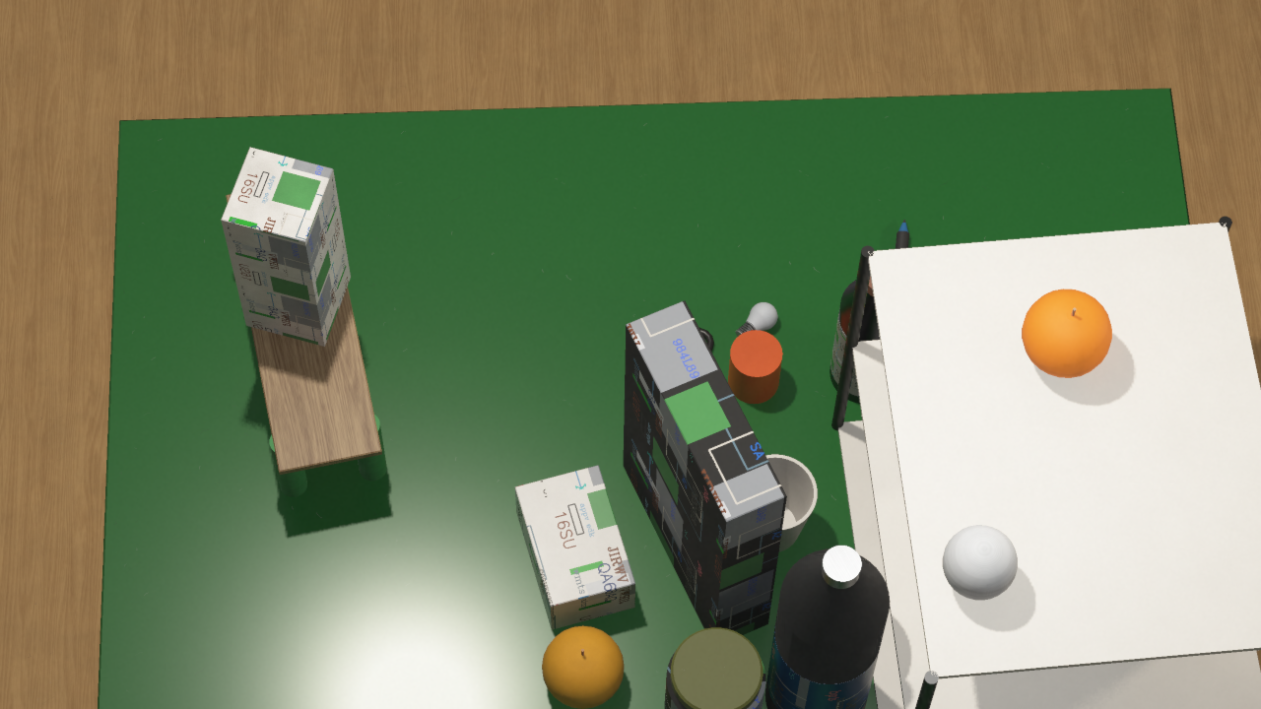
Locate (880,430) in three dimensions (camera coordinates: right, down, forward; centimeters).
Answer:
(21.0, 6.4, 252.1)

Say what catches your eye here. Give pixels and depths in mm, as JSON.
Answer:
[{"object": "ball", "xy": [979, 562], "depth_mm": 2232}, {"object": "box", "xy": [287, 245], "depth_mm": 2472}]

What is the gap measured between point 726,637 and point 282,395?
0.455m

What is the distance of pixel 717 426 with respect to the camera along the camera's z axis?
7.851 feet

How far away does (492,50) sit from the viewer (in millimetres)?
3596

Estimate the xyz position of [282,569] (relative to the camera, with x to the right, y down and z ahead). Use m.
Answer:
(-0.308, 0.190, 2.646)

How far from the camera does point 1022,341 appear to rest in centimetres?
237.3

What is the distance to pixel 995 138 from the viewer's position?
284.4 cm

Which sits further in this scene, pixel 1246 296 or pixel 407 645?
pixel 1246 296

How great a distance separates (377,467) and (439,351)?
140 millimetres

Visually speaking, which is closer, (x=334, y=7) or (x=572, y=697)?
(x=572, y=697)

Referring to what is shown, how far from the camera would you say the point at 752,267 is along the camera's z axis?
278.1cm

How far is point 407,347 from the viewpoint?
2.742 m

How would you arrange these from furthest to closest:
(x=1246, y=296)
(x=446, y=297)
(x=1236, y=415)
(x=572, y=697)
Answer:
1. (x=1246, y=296)
2. (x=446, y=297)
3. (x=572, y=697)
4. (x=1236, y=415)

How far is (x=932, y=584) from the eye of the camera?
228.3 cm

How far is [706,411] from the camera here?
239.9 centimetres

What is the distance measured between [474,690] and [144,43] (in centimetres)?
128.0

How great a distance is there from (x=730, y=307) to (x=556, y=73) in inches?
35.05
